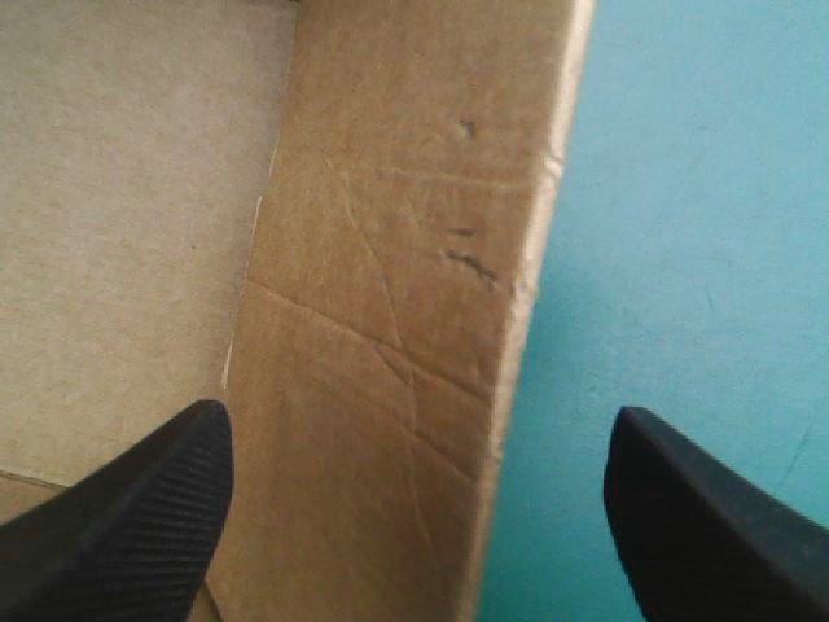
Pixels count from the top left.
<question>Say whether the smooth teal-green cover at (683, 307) is left of the gripper. Return a boolean.</question>
<answer>false</answer>
<question>if the hand moves 5.8 cm straight ahead, does it still fall short of the smooth teal-green cover
Return a boolean.</question>
<answer>true</answer>
